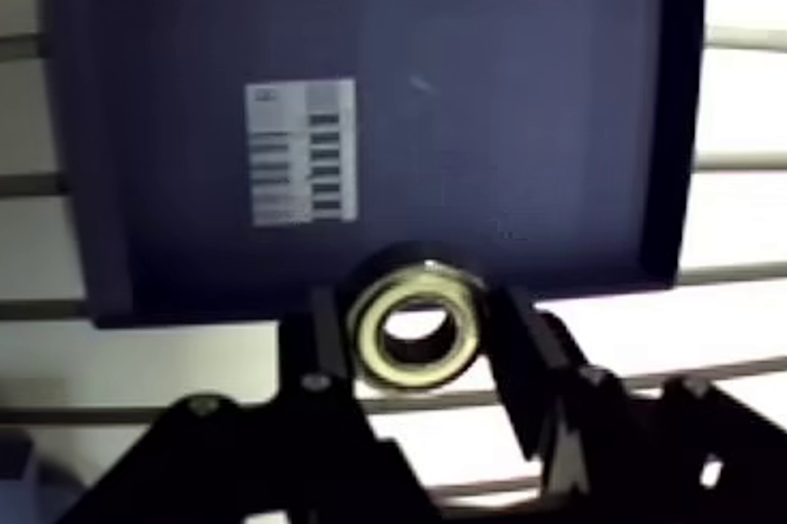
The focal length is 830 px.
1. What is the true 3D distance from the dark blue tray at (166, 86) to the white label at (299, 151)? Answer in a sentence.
As the crow flies, the dark blue tray to the white label is 49 mm.
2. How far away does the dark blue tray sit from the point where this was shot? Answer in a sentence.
Looking through the camera, the dark blue tray is about 266 mm away.
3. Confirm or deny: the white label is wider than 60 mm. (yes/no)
no
